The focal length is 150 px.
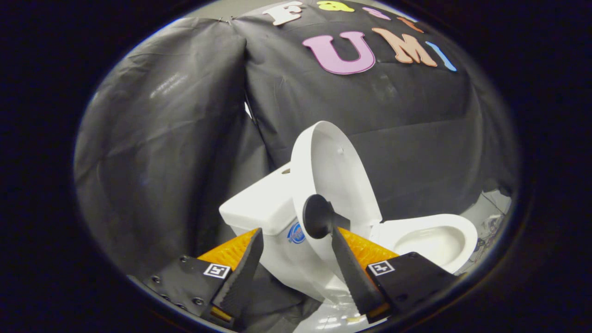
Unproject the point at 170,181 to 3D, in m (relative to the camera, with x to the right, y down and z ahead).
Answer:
(-0.281, 0.021, 0.243)

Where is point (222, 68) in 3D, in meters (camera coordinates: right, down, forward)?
(-0.295, -0.461, 0.389)

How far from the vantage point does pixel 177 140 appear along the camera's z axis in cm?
28.3

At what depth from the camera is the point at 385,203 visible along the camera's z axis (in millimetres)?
653

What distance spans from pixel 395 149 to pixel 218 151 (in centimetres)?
69.2

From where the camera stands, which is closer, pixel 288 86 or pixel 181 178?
pixel 181 178

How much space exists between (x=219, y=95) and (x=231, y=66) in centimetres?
19.6

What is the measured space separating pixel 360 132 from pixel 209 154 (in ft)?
1.849

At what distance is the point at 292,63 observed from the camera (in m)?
0.498

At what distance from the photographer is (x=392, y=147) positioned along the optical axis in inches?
22.42

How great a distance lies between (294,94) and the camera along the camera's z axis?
55.3cm

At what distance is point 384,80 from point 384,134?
0.288 metres

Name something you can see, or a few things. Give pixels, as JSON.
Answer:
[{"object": "bowl", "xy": [435, 242]}, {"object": "black round knob", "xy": [316, 216]}, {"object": "tank", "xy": [259, 209]}, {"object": "blue sticker", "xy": [296, 232]}]

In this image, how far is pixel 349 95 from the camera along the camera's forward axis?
52.8cm

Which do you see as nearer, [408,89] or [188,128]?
[188,128]

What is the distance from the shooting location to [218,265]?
6.5 centimetres

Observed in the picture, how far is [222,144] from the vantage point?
42.2cm
